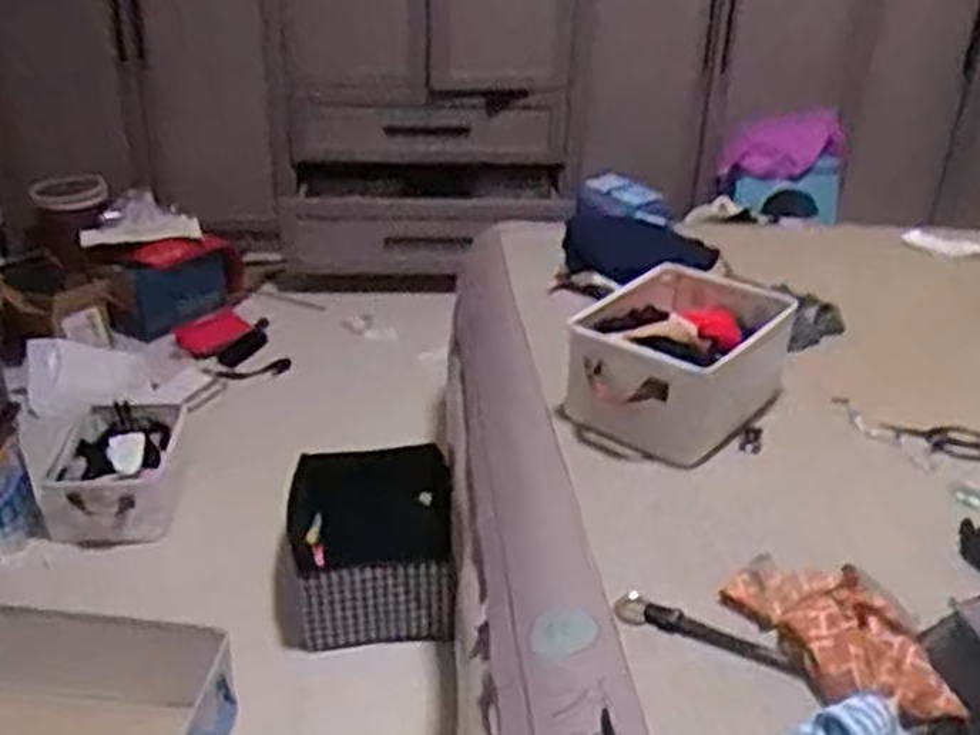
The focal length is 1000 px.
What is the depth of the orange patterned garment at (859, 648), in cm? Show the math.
Opposite edges: (759, 555), (928, 723)
Actual size ≈ 25.9 cm
Apparent size = √((928 − 759)² + (723 − 555)²) = 238 px
Distance = focal length × actual size ÷ apparent size = 1000 × 25.9 ÷ 238 = 108.8 cm
